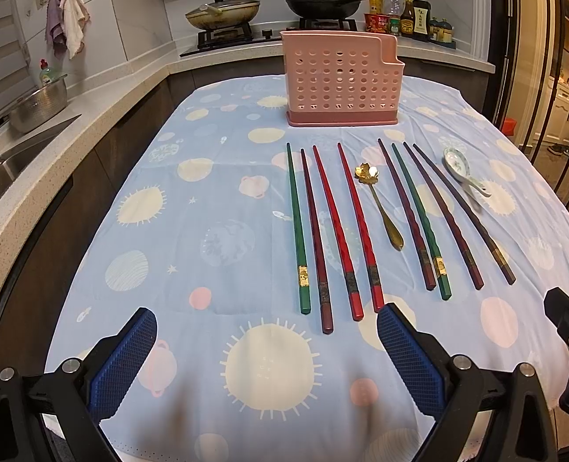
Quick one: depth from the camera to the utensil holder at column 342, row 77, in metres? 0.340
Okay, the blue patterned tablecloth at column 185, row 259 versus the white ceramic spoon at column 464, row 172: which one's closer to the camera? blue patterned tablecloth
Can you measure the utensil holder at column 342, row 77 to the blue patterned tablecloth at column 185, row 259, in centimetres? 32.2
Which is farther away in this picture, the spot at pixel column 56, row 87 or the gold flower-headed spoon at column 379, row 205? spot at pixel column 56, row 87
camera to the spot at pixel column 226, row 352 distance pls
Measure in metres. 0.173
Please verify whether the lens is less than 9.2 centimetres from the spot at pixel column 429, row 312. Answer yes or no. No
